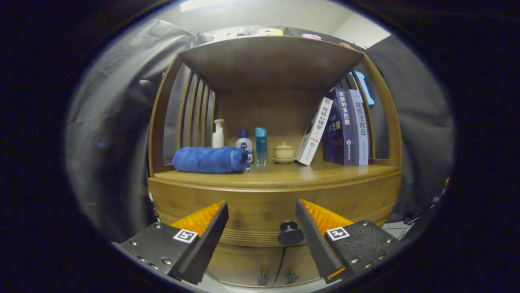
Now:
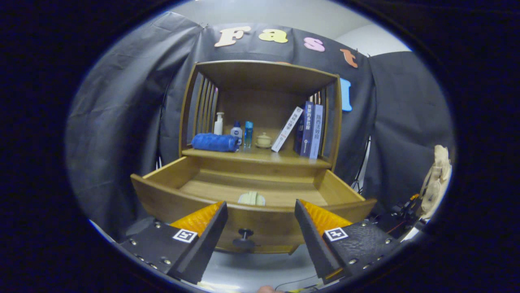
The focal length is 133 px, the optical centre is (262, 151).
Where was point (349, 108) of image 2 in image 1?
[372, 101]
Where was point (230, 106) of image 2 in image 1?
[232, 113]
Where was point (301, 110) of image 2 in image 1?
[331, 102]
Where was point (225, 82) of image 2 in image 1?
[221, 80]
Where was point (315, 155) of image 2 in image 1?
[365, 160]
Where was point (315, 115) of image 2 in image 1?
[352, 104]
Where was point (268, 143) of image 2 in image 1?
[291, 155]
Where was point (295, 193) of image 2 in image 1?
hidden
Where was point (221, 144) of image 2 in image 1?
[218, 161]
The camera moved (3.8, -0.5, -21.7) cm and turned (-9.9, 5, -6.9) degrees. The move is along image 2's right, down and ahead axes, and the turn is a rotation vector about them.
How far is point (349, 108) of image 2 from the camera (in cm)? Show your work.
Match in image 1: (372, 101)
Lens distortion: too large to triangulate
Estimated depth ≈ 79.9 cm
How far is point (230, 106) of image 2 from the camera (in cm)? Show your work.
Match in image 1: (232, 113)
Lens distortion: too large to triangulate
Estimated depth ≈ 72.3 cm
